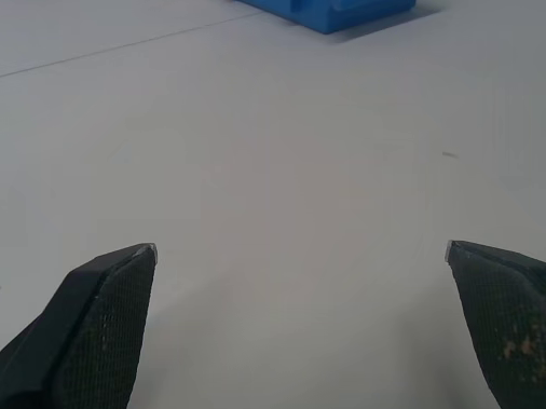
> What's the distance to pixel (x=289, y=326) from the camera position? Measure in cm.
12.7
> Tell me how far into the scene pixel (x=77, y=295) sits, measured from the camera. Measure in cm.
7.0
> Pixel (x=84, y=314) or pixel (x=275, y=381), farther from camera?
pixel (x=275, y=381)
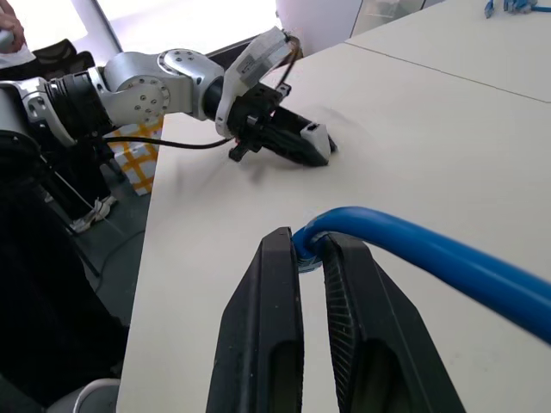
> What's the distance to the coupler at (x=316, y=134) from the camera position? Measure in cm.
33.2
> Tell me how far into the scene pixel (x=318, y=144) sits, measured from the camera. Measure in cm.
33.3
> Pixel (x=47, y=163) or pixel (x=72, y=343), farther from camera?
pixel (x=72, y=343)
